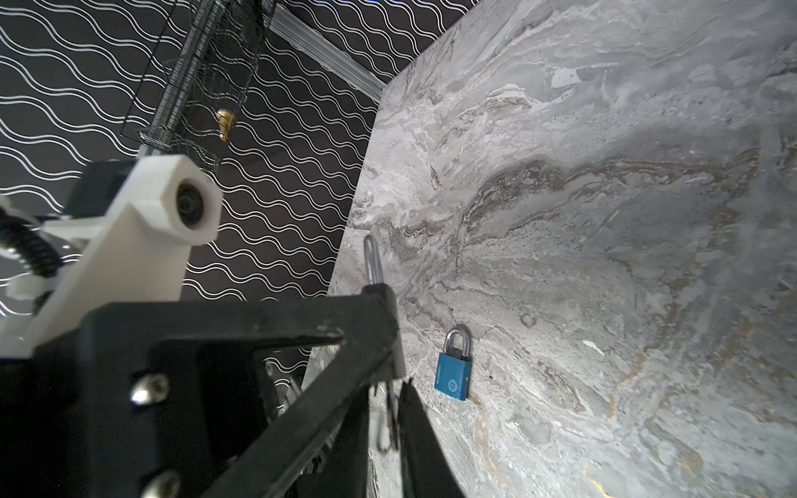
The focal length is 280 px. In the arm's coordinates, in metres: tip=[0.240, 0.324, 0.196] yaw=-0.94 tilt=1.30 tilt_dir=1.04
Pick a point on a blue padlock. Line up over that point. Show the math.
Blue padlock: at (453, 375)
Spot straight below the gripper: (611, 422)
Offset right in the image ≈ -0.116 m
Offset up in the image ≈ 0.044 m
Image right, in the arm's axes = (cos(yaw), sin(yaw)) = (cos(-0.94), sin(-0.94)) = (0.590, -0.808)
Image up, in the arm's axes = (-sin(yaw), cos(yaw)) = (0.808, 0.590)
Move = offset right × image right + offset up × image up = -0.116 × (0.590, -0.808) + 0.044 × (0.808, 0.590) = (-0.033, 0.120) m
New position = tip + move = (0.240, 0.324) + (-0.033, 0.120) = (0.207, 0.444) m
Length of the move = √((-0.033)² + 0.120²) = 0.124 m
Lined up already (within 0.02 m)? 0.124 ≥ 0.02, so no
